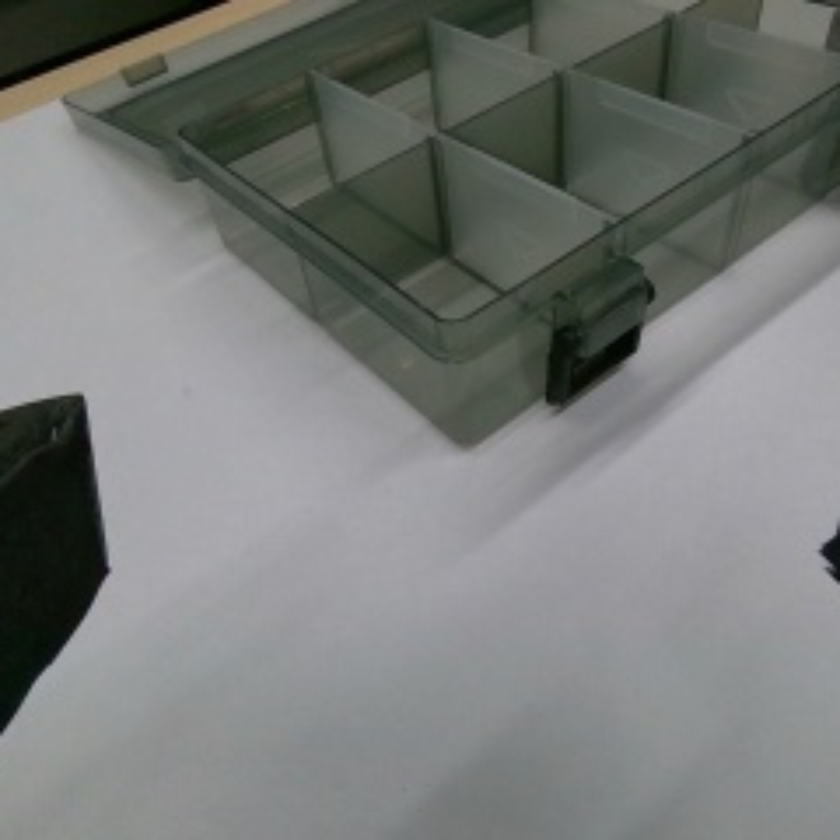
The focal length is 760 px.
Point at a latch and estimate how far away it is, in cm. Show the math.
Location: (603, 309)
Endpoints: (549, 362), (649, 286)
Apparent span = sqrt((649 - 549)^2 + (362 - 286)^2) = 126 px
Actual span: about 2.8 cm
Distance = focal length * actual span / apparent span = 760 * 2.8 / 126 = 16.9 cm
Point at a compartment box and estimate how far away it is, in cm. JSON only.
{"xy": [491, 166], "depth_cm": 19.3}
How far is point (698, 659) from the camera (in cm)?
14.3
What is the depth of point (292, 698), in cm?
14.8
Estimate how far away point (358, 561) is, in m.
0.167
